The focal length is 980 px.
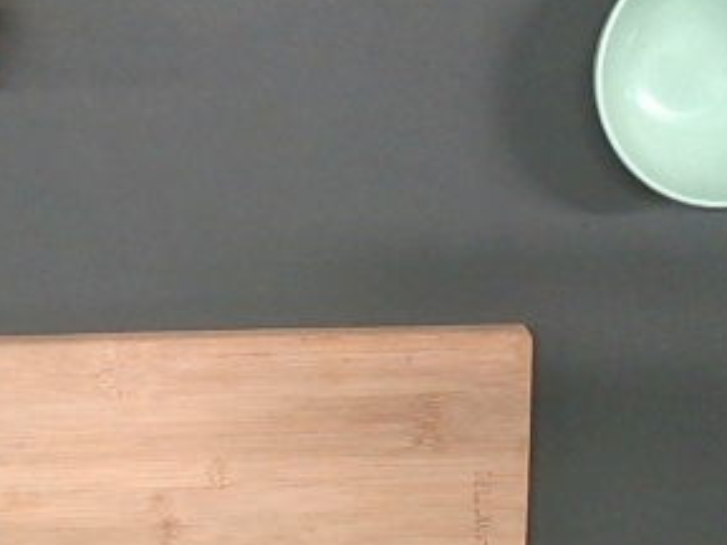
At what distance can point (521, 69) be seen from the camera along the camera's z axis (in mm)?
532

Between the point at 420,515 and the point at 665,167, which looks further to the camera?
the point at 420,515

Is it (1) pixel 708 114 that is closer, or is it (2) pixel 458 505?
(1) pixel 708 114

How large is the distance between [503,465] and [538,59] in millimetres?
232

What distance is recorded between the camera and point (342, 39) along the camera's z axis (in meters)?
0.523

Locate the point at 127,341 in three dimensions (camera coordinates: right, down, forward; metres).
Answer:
(-0.134, 0.039, 0.546)

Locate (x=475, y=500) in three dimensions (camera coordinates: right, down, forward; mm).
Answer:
(65, 134, 580)

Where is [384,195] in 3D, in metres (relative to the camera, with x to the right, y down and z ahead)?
(0.011, -0.043, 0.545)

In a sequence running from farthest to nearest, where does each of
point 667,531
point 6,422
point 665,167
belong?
1. point 667,531
2. point 6,422
3. point 665,167

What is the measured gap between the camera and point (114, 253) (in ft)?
1.787

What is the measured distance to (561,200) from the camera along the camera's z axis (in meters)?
0.552

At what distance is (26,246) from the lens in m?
0.541

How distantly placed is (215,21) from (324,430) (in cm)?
23.6

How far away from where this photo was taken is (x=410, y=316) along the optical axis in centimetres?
56.4

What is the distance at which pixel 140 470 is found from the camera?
1.851 feet

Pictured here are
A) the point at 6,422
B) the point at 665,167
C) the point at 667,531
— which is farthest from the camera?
the point at 667,531

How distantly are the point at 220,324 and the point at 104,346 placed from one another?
0.067 meters

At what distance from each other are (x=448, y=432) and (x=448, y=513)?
52 millimetres

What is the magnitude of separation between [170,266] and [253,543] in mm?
173

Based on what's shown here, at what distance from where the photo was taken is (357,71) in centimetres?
52.8

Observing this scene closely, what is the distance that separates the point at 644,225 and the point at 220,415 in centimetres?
26.2

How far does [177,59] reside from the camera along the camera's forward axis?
1.706 ft
